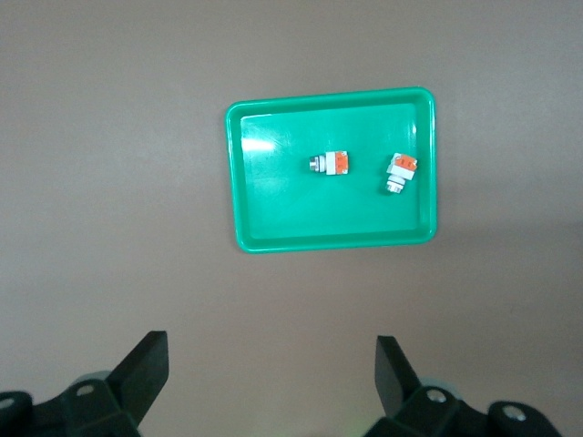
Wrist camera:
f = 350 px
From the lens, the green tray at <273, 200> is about 615 millimeters away.
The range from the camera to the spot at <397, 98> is 565 millimeters.
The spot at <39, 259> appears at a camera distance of 650 millimeters.
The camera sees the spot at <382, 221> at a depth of 613 millimeters.
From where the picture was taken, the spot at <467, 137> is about 583 millimeters away.
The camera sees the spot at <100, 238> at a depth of 639 millimeters.
